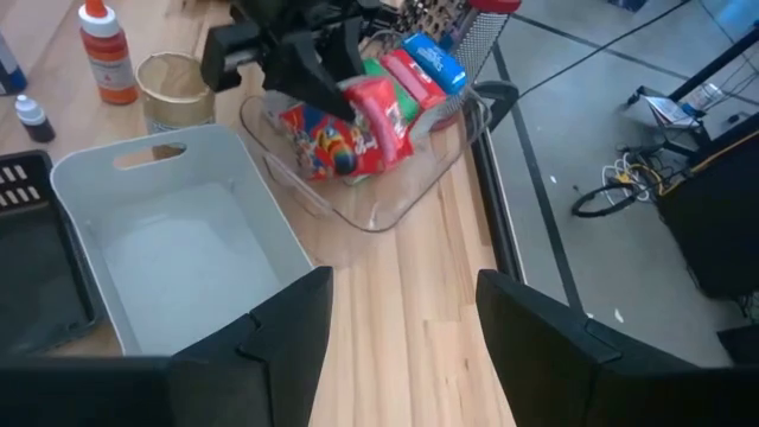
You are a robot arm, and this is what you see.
For someone standing in front of the camera and facing it, is the black basket tray seen at <51, 310> to their left or right? Answer in JSON.
Answer:
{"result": "right"}
To centre the black basket tray seen at <51, 310> in the photo, should the black basket tray seen at <51, 310> be slid left or right, as seen from the camera? Answer in JSON.
Answer:
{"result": "right"}
